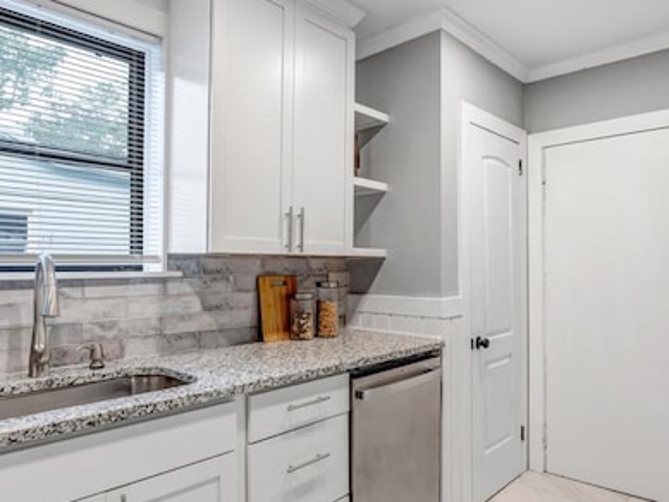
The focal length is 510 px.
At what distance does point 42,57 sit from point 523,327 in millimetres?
2676

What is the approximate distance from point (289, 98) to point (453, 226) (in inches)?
37.7

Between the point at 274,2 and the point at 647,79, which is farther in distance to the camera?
the point at 647,79

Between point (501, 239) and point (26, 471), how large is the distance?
2.36 m

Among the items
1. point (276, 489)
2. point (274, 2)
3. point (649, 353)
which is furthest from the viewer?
point (649, 353)

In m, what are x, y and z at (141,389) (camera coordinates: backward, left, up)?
(-1.83, 0.67, -0.49)

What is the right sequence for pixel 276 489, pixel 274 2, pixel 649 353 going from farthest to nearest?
1. pixel 649 353
2. pixel 274 2
3. pixel 276 489

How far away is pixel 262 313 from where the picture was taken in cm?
240

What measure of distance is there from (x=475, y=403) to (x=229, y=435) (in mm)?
1458

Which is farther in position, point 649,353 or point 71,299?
point 649,353

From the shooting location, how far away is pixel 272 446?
1.68m

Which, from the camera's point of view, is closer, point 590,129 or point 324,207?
point 324,207

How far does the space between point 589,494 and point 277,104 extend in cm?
259

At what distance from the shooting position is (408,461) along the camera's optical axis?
84.5 inches

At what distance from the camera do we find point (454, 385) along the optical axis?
2.43 meters

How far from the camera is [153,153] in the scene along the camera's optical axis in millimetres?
2155

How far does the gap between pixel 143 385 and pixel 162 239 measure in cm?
59

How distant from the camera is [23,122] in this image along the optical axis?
187 centimetres

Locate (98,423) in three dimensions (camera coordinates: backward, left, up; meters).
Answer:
(-1.29, 0.58, -0.43)

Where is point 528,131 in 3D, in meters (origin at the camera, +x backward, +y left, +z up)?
(-3.09, -1.20, 0.73)

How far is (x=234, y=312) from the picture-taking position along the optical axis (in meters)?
2.35

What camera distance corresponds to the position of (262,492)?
1.65 m

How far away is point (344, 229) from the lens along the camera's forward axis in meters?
2.41
